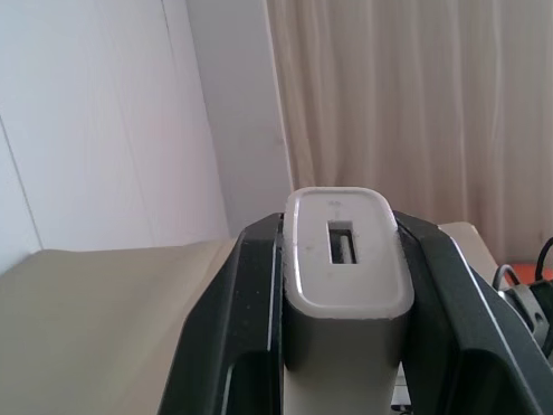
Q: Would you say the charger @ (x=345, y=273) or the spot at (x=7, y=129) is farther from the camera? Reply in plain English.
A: The spot at (x=7, y=129) is further away.
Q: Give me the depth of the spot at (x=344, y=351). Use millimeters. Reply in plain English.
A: 74 millimeters.
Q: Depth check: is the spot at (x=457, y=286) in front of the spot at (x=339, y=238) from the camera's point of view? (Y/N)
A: Y.
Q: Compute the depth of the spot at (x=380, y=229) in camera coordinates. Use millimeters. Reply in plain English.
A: The spot at (x=380, y=229) sits about 86 millimeters away.
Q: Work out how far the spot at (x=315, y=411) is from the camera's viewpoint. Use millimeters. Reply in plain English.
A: Depth: 86 millimeters.
